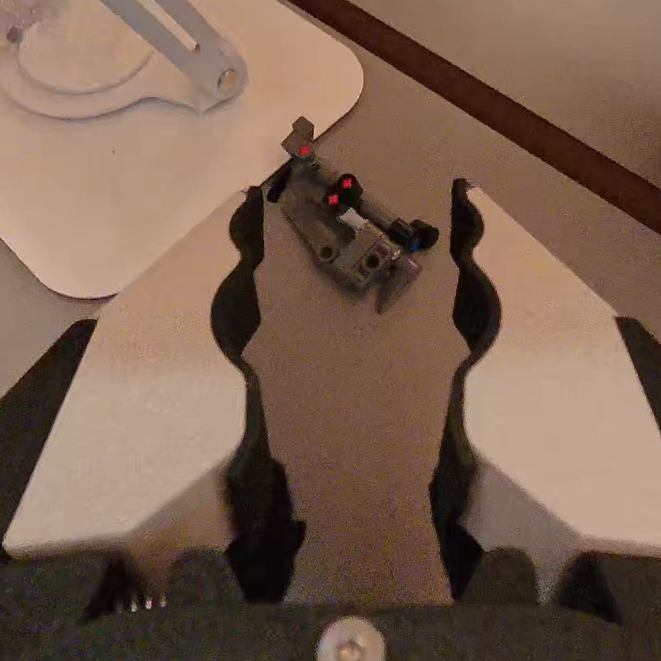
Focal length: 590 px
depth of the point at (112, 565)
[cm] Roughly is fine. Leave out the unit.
6
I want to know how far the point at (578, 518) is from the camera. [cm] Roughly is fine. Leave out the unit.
7
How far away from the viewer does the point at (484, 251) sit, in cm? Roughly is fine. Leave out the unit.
10
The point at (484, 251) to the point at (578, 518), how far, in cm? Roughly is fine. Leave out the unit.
5
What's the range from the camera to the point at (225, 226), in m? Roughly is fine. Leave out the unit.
0.11
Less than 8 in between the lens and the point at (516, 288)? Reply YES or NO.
YES
